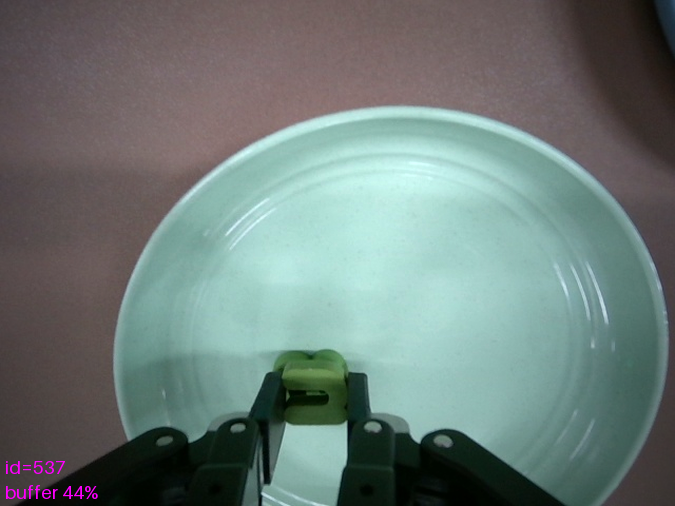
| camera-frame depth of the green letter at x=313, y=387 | 15.5 centimetres |
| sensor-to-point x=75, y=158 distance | 15.0 centimetres |
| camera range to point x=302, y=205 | 15.0 centimetres |
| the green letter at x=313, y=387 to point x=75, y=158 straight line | 12.3 centimetres |
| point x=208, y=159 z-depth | 15.0 centimetres |
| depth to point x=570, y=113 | 14.7 centimetres |
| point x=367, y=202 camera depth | 15.0 centimetres |
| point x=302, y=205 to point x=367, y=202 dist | 2.4 centimetres |
